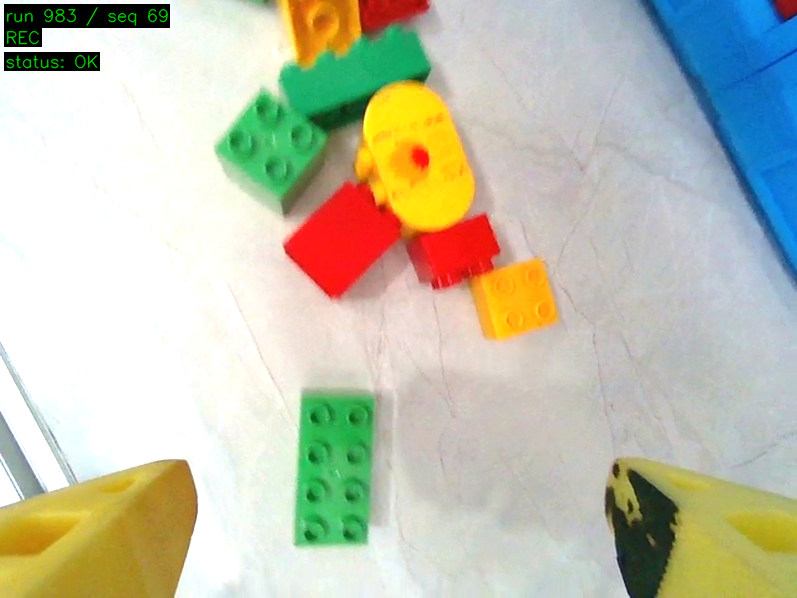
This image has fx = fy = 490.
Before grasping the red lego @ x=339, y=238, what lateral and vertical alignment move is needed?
Left: 2.4 cm, up: 0.7 cm

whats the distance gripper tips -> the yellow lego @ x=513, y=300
14.6 cm

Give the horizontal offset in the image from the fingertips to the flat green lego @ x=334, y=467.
Left: 2.7 cm

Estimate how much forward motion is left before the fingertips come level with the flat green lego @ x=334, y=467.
8.6 cm

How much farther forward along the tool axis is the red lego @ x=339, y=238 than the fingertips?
12.2 cm

